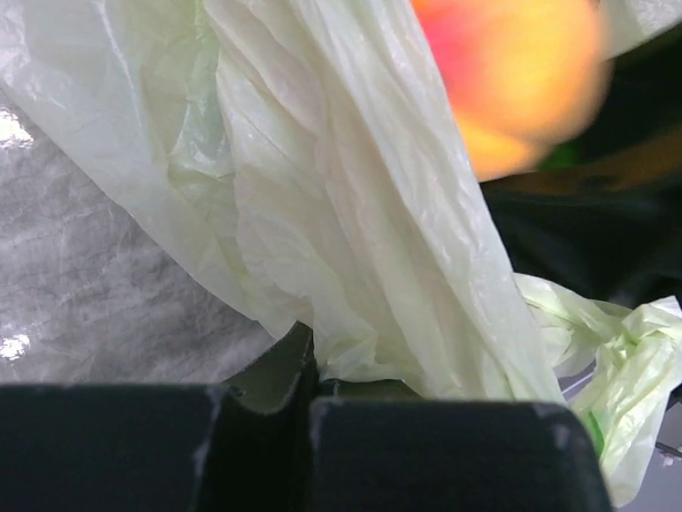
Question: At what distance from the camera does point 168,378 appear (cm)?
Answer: About 20.0 cm.

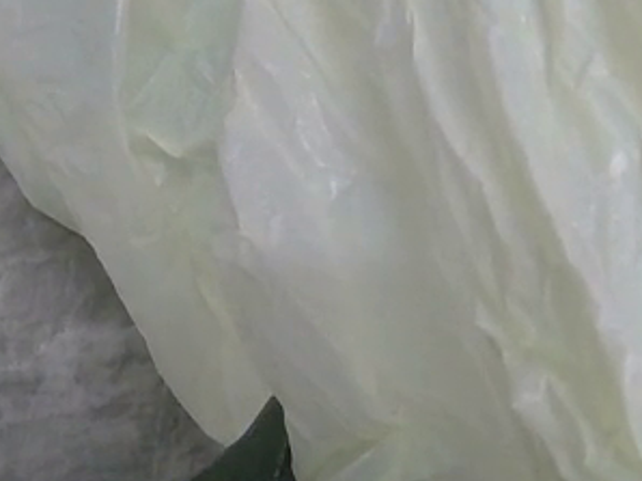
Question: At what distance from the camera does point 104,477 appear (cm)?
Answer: About 22.9 cm.

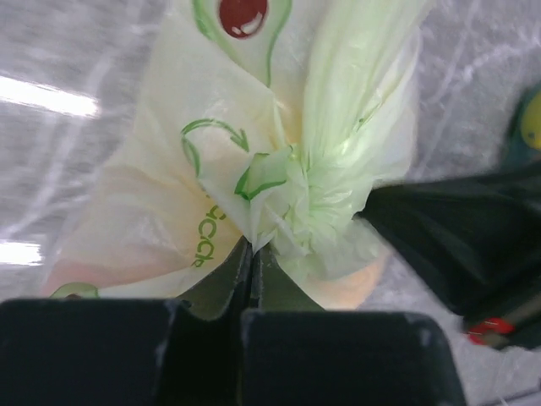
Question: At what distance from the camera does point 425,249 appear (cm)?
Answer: About 17.5 cm.

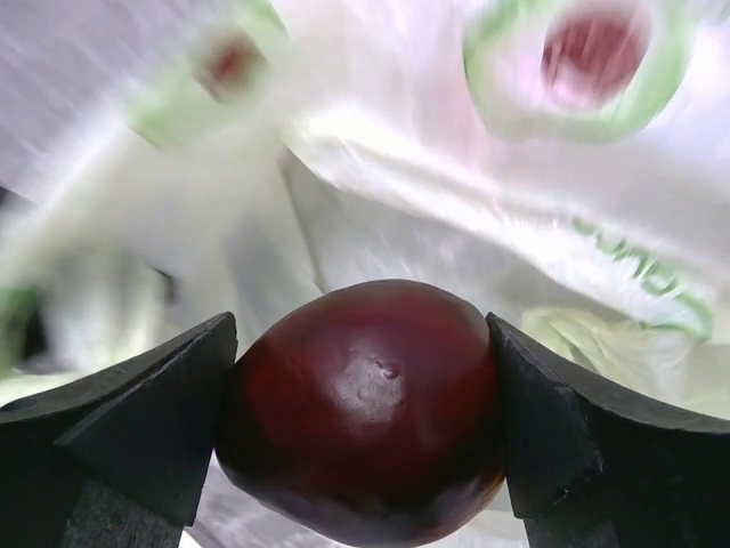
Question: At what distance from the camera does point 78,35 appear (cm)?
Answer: About 33.9 cm.

